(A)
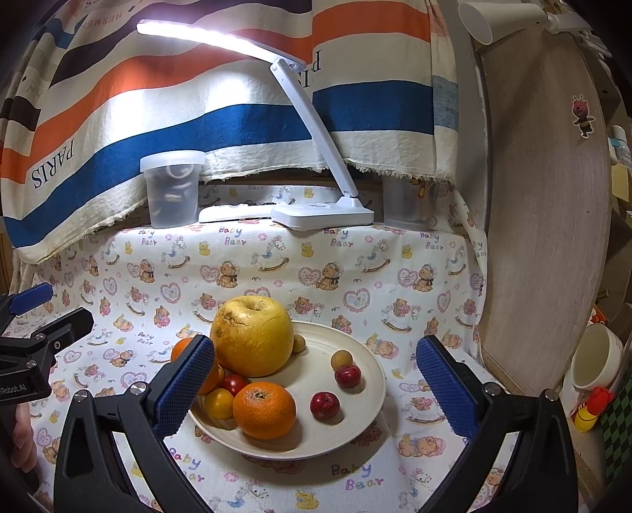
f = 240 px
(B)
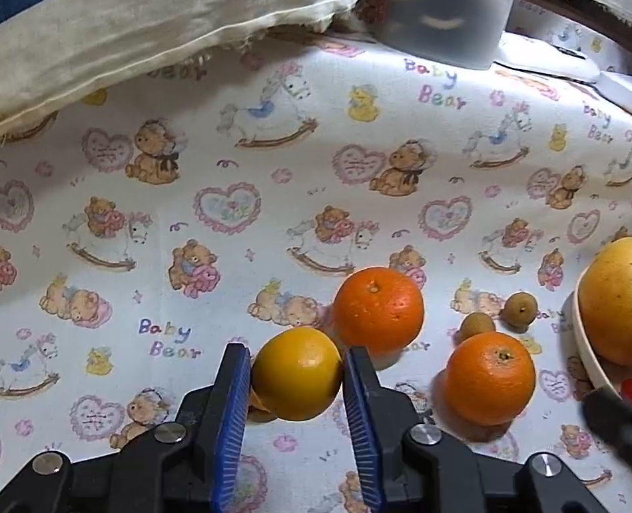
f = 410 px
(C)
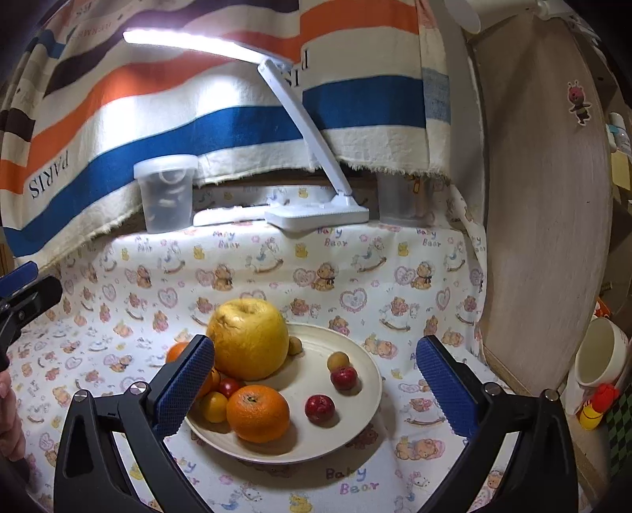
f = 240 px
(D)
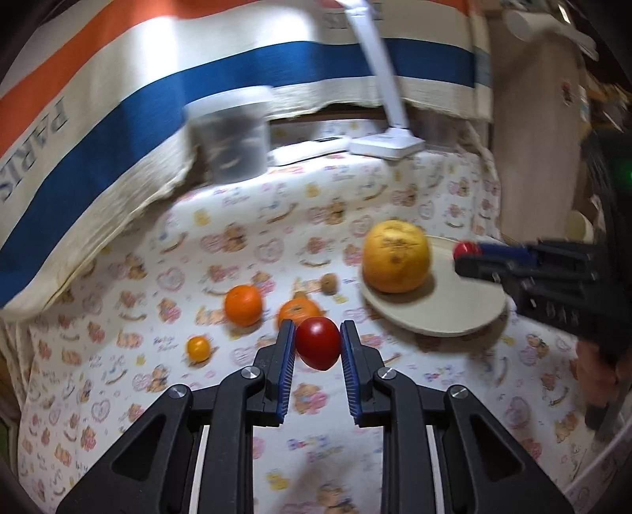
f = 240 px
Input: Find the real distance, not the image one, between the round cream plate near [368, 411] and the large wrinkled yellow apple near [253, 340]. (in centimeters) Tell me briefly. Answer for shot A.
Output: About 12.0 cm apart.
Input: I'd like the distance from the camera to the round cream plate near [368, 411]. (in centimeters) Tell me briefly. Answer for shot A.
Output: Close to 18.1 cm.
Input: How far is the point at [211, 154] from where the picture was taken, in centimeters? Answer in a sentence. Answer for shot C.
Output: It's 30.7 cm away.
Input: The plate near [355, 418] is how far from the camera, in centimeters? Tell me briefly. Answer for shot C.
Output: Around 17.6 cm.
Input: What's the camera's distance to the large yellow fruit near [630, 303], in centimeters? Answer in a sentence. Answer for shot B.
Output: That's 19.6 cm.
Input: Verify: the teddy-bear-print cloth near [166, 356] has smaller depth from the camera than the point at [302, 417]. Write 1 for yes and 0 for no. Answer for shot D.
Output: 0
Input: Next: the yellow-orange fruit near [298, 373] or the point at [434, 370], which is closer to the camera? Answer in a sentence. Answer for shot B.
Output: The yellow-orange fruit near [298, 373] is the nearer one.
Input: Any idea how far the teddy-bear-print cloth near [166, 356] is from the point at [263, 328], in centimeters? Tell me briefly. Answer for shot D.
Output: About 12.6 cm, straight-line.
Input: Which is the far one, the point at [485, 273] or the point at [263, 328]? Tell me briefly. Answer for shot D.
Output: Looks like the point at [263, 328].
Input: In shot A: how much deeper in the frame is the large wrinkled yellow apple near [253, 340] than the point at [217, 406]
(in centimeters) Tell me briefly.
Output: Just about 4.0 cm.
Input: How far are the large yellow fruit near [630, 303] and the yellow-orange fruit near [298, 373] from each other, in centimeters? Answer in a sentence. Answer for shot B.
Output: I get 21.7 cm.
